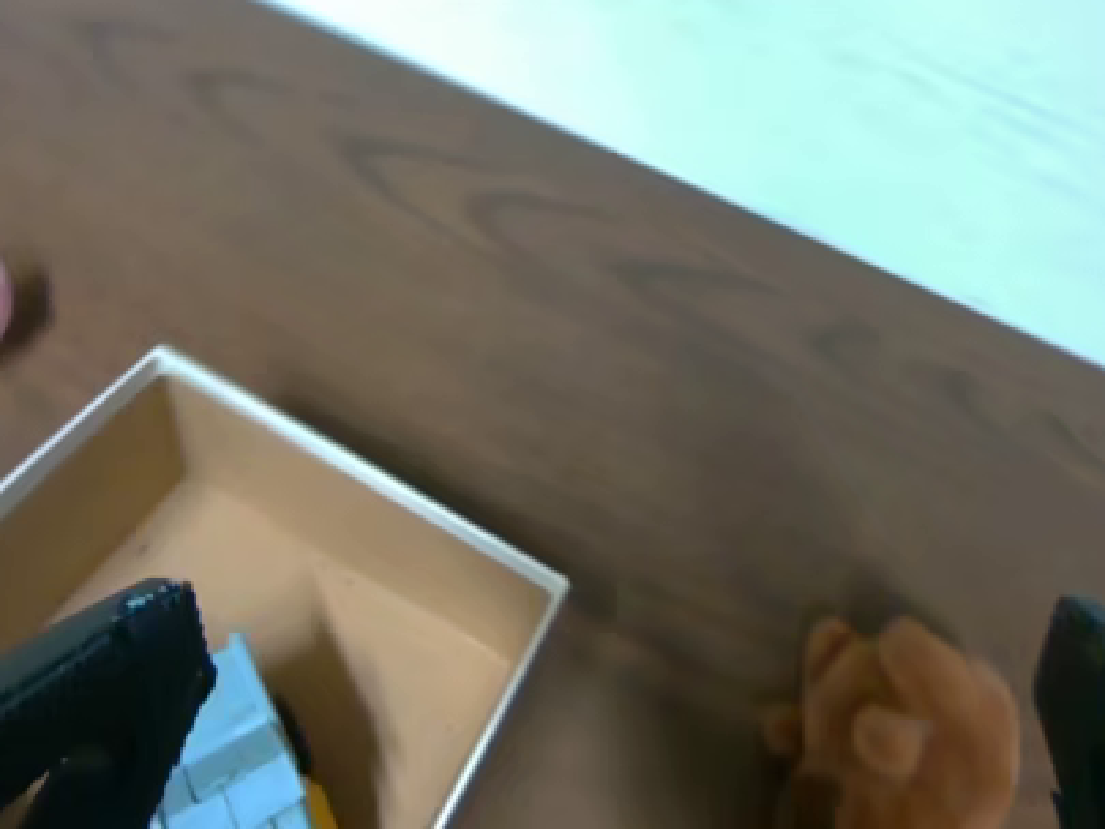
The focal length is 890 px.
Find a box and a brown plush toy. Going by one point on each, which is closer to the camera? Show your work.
Box: pixel (388, 609), depth ~ 40.5 cm
Brown plush toy: pixel (899, 732), depth ~ 35.3 cm
Compare the depths: 35.3 < 40.5
Answer: brown plush toy
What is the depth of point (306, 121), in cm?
58.2
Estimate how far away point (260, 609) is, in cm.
39.1
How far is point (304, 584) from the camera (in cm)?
40.3
